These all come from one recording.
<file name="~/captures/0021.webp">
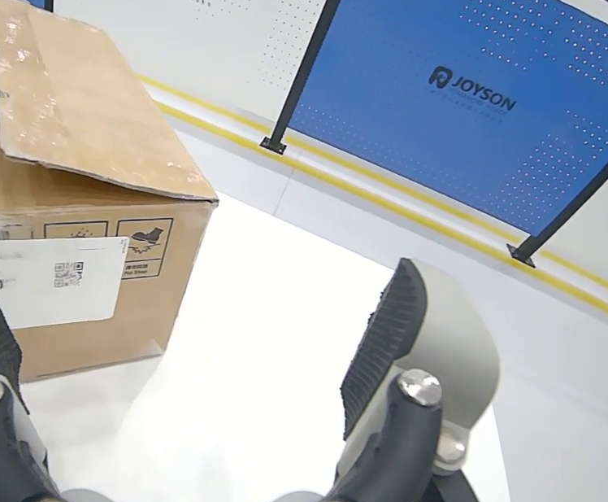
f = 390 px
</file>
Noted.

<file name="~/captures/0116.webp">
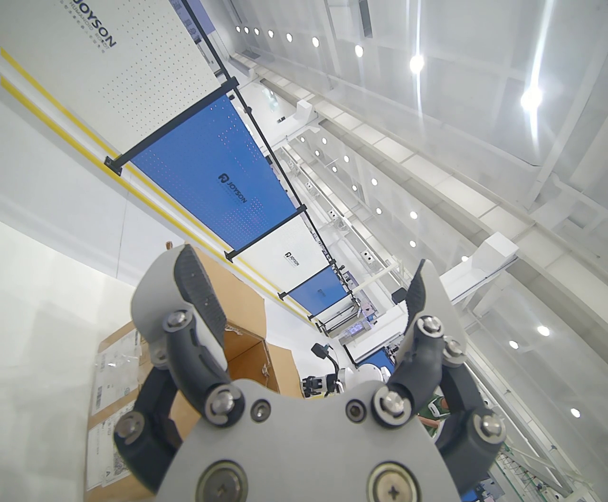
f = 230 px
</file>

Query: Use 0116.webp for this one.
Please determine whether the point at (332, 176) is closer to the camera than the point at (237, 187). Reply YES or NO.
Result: NO.
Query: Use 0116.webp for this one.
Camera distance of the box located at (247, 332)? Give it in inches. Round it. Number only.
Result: 21
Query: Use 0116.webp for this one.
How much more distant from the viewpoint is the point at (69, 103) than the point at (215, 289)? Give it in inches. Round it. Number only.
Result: 36
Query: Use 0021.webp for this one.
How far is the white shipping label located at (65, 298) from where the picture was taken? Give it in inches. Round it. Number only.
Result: 9
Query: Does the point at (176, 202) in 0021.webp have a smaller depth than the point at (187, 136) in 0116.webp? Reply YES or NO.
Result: YES.
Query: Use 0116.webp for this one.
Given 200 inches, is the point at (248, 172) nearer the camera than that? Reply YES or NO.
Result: YES.
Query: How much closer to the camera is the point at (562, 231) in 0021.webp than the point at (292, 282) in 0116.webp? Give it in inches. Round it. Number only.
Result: 58
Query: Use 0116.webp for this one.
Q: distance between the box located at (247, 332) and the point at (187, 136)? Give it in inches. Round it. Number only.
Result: 76
